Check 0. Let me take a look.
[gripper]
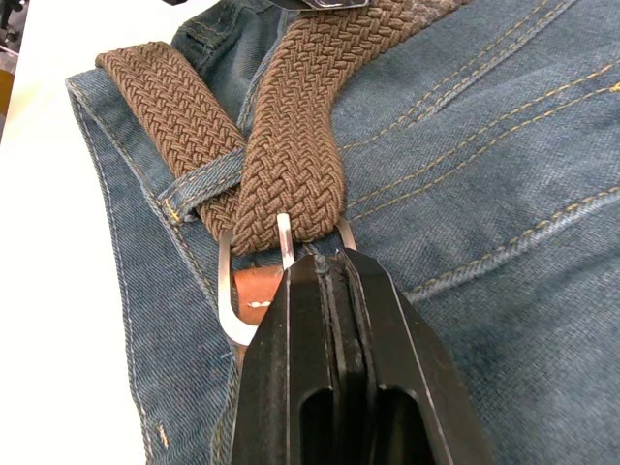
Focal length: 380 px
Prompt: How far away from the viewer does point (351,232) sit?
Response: 117 mm

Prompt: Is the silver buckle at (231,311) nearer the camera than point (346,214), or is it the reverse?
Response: the silver buckle at (231,311)

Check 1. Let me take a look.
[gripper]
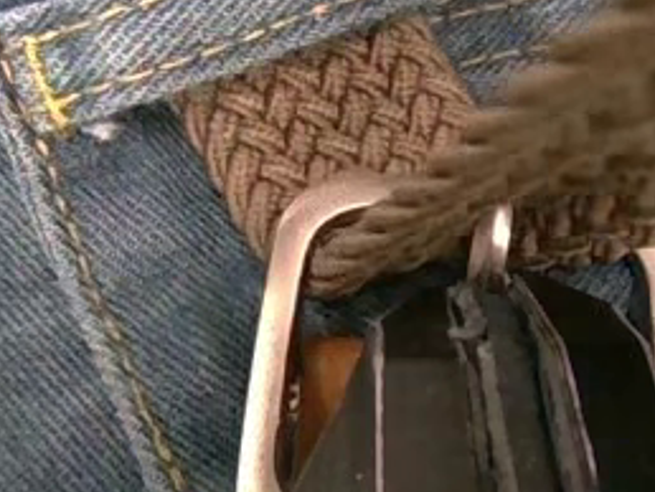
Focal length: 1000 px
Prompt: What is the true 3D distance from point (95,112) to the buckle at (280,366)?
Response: 37 mm

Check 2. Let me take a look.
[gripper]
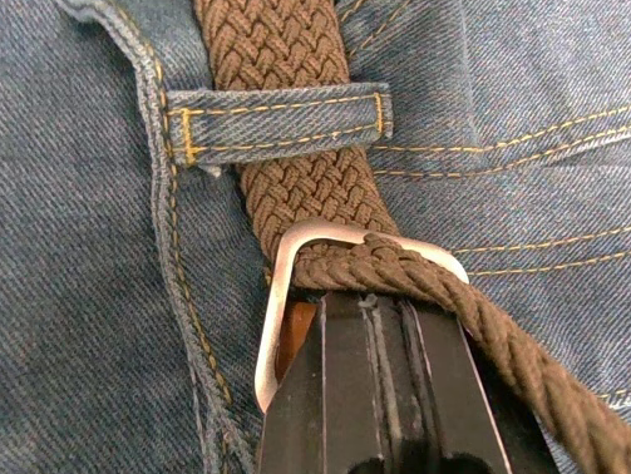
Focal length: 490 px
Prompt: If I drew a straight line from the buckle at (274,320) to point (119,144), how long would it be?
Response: 49 mm

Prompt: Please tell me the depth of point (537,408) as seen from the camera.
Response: 58 mm

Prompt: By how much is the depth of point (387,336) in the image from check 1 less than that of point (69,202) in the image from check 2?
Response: 24 mm

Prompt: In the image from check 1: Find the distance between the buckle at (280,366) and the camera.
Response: 85 mm

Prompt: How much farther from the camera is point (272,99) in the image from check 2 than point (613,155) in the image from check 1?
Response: 23 mm

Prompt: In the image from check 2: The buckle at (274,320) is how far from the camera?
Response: 86 mm

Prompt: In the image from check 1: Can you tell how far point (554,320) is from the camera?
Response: 74 mm

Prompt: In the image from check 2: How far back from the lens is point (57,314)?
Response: 92 mm

